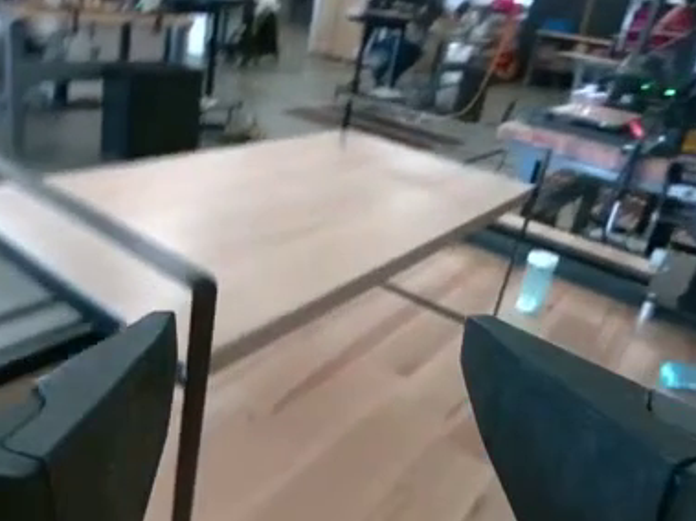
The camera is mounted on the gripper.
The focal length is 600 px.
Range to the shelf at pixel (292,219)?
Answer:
35.1 cm.
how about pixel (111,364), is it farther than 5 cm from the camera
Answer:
Yes.
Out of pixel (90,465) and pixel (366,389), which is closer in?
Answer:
Pixel (90,465).
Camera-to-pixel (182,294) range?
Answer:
24.6 cm.
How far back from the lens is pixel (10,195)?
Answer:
30.3 cm.
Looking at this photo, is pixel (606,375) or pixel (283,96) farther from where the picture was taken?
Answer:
Pixel (283,96).
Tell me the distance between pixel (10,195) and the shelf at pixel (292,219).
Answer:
15.8 cm.
